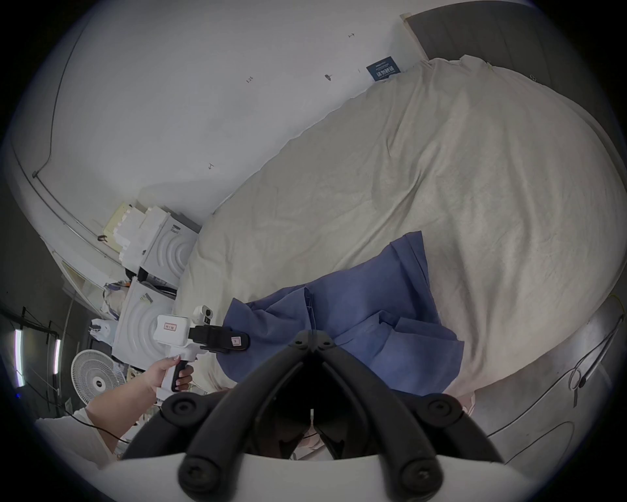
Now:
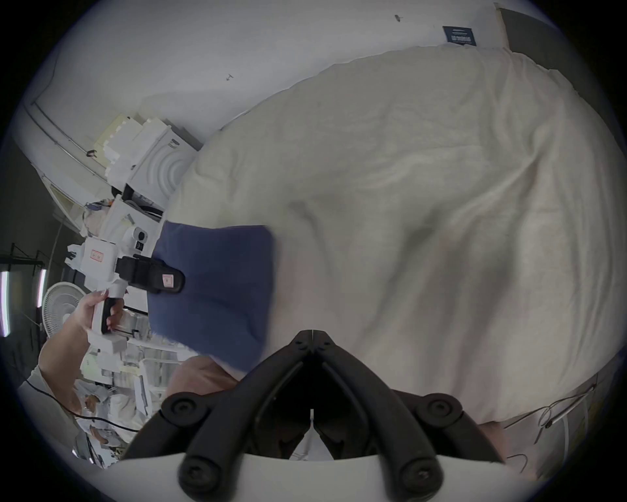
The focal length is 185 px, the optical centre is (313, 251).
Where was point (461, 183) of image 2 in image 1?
[352, 239]
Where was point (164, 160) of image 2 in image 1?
[170, 244]
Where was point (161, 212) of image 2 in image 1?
[174, 290]
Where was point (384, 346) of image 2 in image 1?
hidden
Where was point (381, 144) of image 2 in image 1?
[309, 224]
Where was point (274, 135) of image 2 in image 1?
[251, 224]
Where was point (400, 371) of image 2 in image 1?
hidden
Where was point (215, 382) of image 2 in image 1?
hidden
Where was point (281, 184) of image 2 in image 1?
[258, 264]
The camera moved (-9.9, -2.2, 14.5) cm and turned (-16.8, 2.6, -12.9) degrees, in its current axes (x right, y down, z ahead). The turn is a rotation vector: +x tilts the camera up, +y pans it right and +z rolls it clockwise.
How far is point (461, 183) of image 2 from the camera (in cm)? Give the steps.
Match in image 1: (352, 239)
Lens distortion: too large to triangulate
Depth by eye ≈ 15.6 cm
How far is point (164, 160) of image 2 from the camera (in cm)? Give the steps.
Match in image 1: (170, 244)
Lens distortion: too large to triangulate
Depth by eye ≈ 90.4 cm
